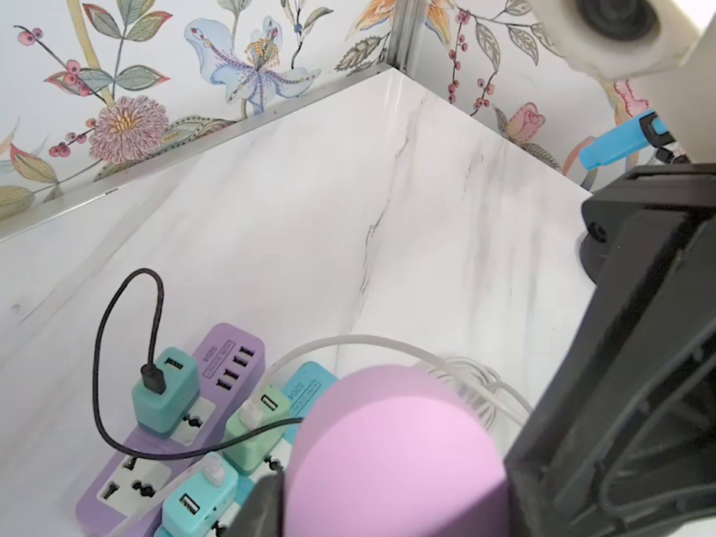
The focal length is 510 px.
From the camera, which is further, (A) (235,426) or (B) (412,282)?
(B) (412,282)

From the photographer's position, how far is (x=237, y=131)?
0.693 meters

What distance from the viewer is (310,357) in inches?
18.81

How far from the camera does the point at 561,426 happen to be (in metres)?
0.113

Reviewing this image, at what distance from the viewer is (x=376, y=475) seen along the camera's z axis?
83 mm

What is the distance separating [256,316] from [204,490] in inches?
7.46

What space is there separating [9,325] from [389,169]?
0.417 meters

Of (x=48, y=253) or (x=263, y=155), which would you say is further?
(x=263, y=155)

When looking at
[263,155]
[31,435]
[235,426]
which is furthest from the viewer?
[263,155]

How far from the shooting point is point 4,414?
420 millimetres

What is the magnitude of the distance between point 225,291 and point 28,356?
0.159 m

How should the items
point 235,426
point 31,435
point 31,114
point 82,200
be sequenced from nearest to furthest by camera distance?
point 235,426 → point 31,435 → point 31,114 → point 82,200

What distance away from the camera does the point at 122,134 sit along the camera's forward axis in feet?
1.953

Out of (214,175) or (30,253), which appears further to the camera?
(214,175)

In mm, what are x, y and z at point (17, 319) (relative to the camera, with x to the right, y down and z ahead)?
(-286, 37, 469)

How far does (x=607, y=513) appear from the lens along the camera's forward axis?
11.0 centimetres

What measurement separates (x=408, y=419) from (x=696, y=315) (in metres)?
0.063

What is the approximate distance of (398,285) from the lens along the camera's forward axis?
542 mm

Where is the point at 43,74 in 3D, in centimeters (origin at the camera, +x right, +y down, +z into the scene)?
(-29.2, -17.2, 49.4)

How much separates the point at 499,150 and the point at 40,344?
579 mm

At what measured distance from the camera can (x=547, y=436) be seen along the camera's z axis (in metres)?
0.113

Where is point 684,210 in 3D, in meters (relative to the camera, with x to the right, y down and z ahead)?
(0.081, -0.014, 0.121)

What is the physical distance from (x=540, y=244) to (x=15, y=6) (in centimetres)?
56.6
